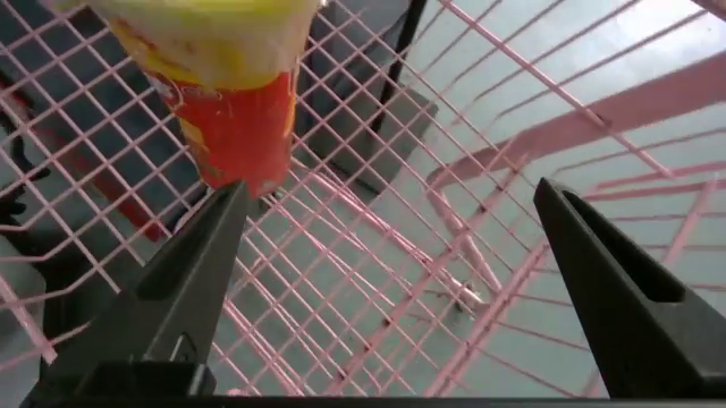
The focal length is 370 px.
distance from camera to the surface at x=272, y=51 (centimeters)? Depth: 10.8 centimeters.
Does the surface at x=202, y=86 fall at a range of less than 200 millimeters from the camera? Yes.
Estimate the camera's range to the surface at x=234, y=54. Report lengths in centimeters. I'd say 10.1 centimeters.
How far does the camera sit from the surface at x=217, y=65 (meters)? Looks like 0.104 meters.
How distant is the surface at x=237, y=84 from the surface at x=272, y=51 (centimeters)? roughly 1.7 centimeters
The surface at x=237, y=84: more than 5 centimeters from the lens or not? Yes.
